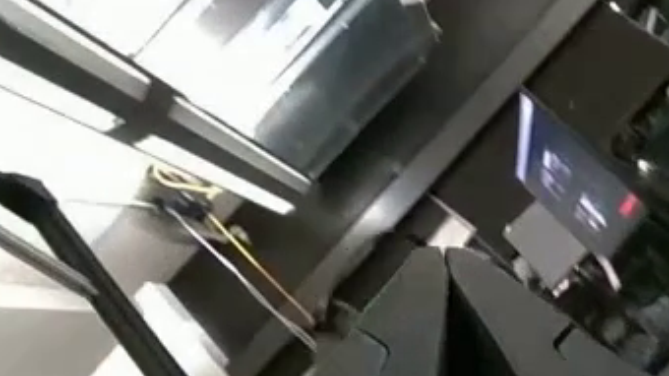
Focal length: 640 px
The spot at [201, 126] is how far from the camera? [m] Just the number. 2.791
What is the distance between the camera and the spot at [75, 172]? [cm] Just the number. 322.9
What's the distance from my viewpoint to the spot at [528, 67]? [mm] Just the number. 3902
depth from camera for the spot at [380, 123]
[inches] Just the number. 164.3
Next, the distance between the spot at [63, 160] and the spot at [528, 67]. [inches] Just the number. 105.4
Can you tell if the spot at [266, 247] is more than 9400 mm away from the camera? No.
